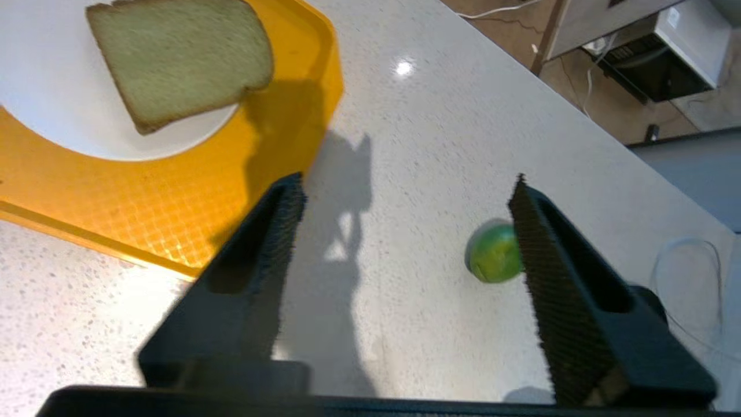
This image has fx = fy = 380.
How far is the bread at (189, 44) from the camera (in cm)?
32.0
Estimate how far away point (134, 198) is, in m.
0.34
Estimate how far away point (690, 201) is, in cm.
68.3
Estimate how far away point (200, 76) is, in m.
0.33
